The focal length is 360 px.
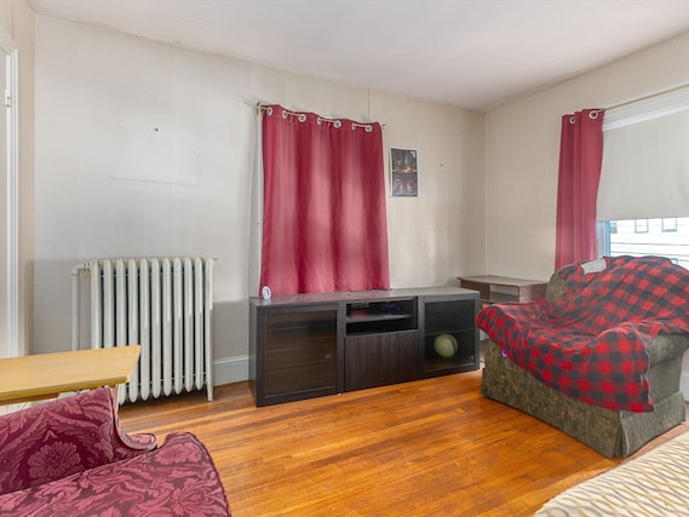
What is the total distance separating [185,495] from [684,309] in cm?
258

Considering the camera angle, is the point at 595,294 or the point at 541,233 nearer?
the point at 595,294

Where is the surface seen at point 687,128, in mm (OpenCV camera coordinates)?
(2363, -893, 2430)

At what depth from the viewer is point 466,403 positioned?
2424 mm

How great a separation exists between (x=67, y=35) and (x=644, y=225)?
4303 mm

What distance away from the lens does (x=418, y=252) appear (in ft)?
11.7

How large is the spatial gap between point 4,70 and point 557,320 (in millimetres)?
3554

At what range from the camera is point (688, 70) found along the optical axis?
2.40 metres

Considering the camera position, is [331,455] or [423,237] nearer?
[331,455]

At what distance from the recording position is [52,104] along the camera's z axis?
2.28m

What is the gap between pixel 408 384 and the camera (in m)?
2.81

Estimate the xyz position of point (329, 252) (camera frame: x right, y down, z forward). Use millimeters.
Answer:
(-123, -52, 3064)

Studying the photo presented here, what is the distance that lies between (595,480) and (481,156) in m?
3.70

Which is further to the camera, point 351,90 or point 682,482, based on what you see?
point 351,90

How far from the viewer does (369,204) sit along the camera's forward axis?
324 centimetres

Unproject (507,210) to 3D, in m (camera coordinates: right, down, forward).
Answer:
(1.72, -0.51, 3.72)

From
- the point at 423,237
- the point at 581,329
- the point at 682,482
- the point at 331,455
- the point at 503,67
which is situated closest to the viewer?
the point at 682,482

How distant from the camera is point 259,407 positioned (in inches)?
94.6

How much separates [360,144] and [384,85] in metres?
0.58

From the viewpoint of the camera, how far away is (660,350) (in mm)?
1815

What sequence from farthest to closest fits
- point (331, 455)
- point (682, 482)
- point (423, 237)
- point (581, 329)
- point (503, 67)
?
point (423, 237) → point (503, 67) → point (581, 329) → point (331, 455) → point (682, 482)

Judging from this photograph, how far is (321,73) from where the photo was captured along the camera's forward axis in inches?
118

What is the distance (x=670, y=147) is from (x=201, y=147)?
3398mm
